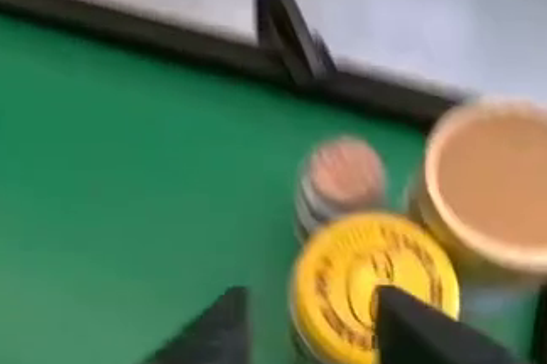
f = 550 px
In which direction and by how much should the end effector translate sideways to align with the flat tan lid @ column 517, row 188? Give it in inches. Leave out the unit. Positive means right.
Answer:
2.9
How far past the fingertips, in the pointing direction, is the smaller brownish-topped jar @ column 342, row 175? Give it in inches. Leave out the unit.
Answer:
5.2
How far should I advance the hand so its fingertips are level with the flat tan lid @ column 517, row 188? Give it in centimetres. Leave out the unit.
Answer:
7.5
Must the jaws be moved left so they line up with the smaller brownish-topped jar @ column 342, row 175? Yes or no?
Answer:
No.
